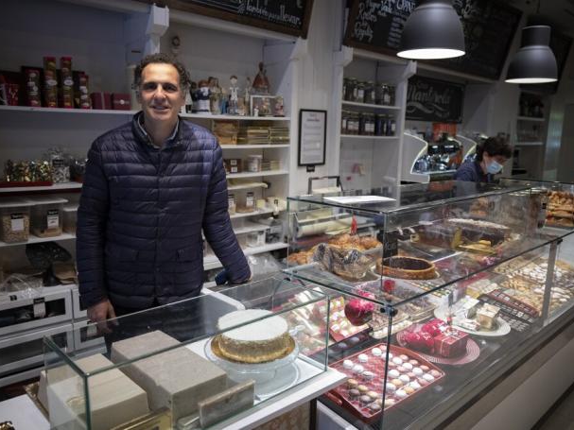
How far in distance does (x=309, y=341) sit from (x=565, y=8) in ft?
24.3

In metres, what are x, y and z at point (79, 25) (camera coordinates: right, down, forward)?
(-1.37, -1.26, 3.04)

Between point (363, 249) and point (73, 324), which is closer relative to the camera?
point (363, 249)

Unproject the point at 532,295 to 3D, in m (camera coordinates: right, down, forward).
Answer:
(1.33, 0.43, 2.54)

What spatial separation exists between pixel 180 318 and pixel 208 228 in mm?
845

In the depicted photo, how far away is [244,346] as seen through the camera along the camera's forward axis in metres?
1.19

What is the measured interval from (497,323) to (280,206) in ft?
7.47

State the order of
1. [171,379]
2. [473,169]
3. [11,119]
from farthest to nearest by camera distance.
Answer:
[473,169] > [11,119] > [171,379]

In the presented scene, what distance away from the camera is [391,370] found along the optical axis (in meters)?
1.78

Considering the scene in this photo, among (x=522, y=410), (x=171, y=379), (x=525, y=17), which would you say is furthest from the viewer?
(x=525, y=17)

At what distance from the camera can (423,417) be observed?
163 cm

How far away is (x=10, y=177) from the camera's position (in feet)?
8.89

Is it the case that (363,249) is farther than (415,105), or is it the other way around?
(415,105)

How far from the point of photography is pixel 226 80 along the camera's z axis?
3.96m

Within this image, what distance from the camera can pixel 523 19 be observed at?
7.13m

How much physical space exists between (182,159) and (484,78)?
5874mm

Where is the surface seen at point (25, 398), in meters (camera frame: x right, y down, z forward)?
(-0.76, 0.53, 1.33)

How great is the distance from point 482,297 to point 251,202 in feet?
7.13

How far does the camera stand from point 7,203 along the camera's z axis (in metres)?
2.65

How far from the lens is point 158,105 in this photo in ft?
5.98

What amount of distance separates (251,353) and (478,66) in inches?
245

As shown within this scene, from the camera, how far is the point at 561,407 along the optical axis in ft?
9.85

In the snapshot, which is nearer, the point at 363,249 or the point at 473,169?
the point at 363,249
